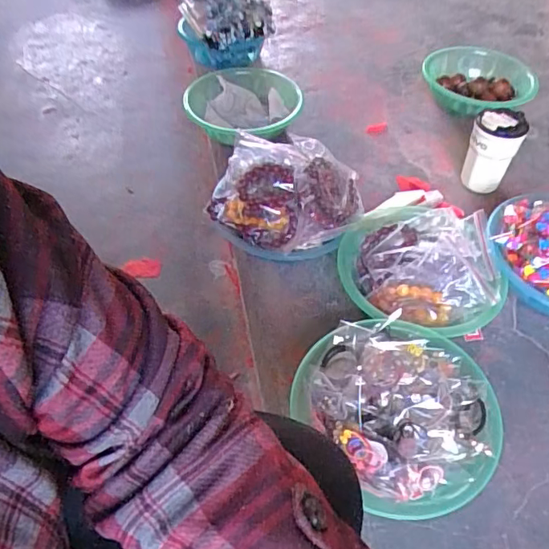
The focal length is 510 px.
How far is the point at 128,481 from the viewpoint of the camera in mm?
295

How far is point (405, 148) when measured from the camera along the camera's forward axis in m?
1.042

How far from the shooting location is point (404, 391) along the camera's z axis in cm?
59.4

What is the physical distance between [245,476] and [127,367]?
9.1 cm

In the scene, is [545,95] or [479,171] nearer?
[479,171]

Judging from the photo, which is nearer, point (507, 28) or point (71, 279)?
point (71, 279)

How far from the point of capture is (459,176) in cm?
95.6

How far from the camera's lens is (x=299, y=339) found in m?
0.776

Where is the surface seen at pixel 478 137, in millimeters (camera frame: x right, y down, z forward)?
(353, -236, 887)

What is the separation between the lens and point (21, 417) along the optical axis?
238 mm

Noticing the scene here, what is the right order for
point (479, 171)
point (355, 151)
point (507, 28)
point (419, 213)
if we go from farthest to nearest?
point (507, 28), point (355, 151), point (479, 171), point (419, 213)

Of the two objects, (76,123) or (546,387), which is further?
(76,123)

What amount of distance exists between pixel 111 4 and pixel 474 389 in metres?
2.346

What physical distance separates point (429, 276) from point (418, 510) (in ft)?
1.052

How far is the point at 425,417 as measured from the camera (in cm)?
56.6

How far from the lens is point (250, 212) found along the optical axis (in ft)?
2.599

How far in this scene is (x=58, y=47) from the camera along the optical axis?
190.0cm

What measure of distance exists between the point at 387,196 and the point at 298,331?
34.5 centimetres

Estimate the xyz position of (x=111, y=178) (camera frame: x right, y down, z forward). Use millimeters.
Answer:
(-444, -262, 1404)

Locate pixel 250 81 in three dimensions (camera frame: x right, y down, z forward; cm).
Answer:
(-5.4, -44.3, 117.8)

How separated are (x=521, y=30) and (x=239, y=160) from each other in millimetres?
1053

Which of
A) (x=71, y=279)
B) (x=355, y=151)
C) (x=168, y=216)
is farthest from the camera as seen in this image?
(x=168, y=216)

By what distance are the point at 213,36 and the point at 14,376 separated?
1.223 m
